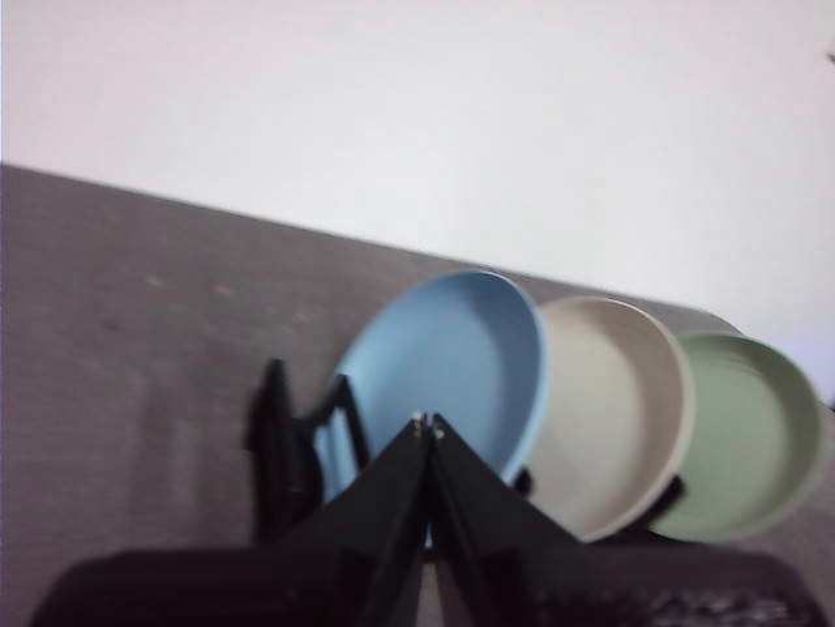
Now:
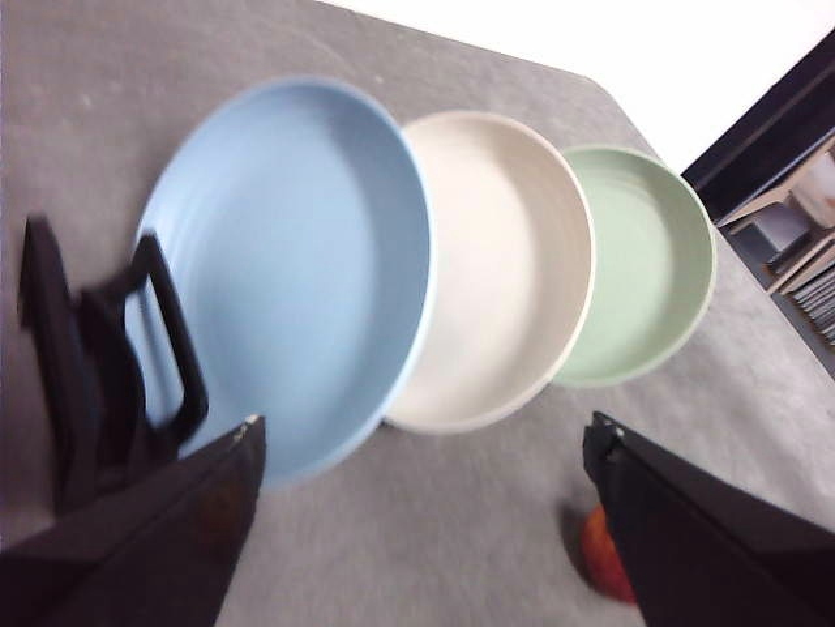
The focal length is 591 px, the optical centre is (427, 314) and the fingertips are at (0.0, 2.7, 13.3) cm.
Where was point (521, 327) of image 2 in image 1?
[629, 468]
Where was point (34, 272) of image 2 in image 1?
[269, 392]
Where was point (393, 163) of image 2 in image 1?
[520, 320]
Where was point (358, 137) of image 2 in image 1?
[495, 307]
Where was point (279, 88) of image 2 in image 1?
[440, 278]
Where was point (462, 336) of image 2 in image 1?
[578, 473]
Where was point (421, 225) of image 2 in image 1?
[535, 355]
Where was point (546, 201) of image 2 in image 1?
[648, 360]
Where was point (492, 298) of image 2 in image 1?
[604, 442]
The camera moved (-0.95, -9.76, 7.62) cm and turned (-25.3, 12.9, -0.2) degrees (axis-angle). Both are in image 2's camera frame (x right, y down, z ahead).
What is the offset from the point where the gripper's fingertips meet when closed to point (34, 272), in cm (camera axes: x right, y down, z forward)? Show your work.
In image 1: (269, 392)
Lens distortion: small
Without the rotation = (269, 392) rotated by (25.3, -12.9, 0.2) degrees = (102, 117)
Shift in y = 117 - 272 = -155 px
Pixels from centre = 117 - 314 = -197 px
Depth = (focal length * move down - pixels from centre * move ahead) / shift = (591 * (-9.76) - (-197) * 7.62) / (-155) = (-5768.16 - (-1501.14)) / (-155) = -4267.02 / (-155) = 27.5 cm
Right of the camera: about -18.1 cm
Down from the camera: about -1.9 cm
Offset = (right, down, depth) - fingertips = (-18.1, -1.9, 27.5) - (0.0, 2.7, 13.3) = (-18.1, -4.6, 14.2) cm
Would closing now pinch that exact spot? no
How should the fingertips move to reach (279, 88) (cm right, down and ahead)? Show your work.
In image 1: (440, 278)
Lens distortion: small
Without the rotation = (440, 278) rotated by (25.3, -12.9, 0.2) degrees = (296, -17)
Shift in y = -17 - 88 = -105 px
Pixels from centre = -17 - 314 = -331 px
Depth = (focal length * move down - pixels from centre * move ahead) / shift = (591 * (-9.76) - (-331) * 7.62) / (-105) = (-5768.16 - (-2522.22)) / (-105) = -3245.94 / (-105) = 30.9 cm
Right of the camera = (x - centre x) * depth / focal length = (279 - 427) * 30.9 / 591 = -7.7 cm
Down from the camera = (y - centre y) * depth / focal length = (88 - 314) * 30.9 / 591 = -11.8 cm
Offset = (right, down, depth) - fingertips = (-7.7, -11.8, 30.9) - (0.0, 2.7, 13.3) = (-7.7, -14.5, 17.6) cm
Would closing now pinch that exact spot? no
